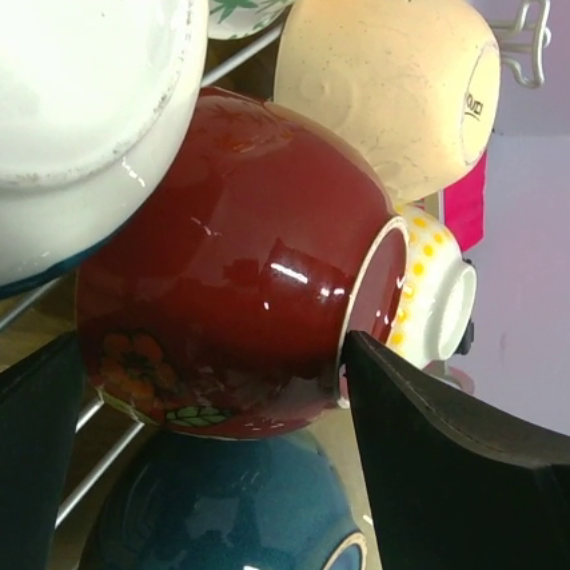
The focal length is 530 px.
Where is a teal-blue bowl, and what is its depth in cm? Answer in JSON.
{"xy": [220, 514], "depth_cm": 16.9}
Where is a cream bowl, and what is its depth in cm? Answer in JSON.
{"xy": [393, 72], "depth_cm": 18.8}
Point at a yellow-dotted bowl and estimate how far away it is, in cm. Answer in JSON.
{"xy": [433, 293], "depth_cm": 26.2}
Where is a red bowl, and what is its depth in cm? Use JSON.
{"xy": [220, 259], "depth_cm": 12.5}
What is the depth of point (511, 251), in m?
0.60
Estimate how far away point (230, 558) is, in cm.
16.4
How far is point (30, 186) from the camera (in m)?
0.07
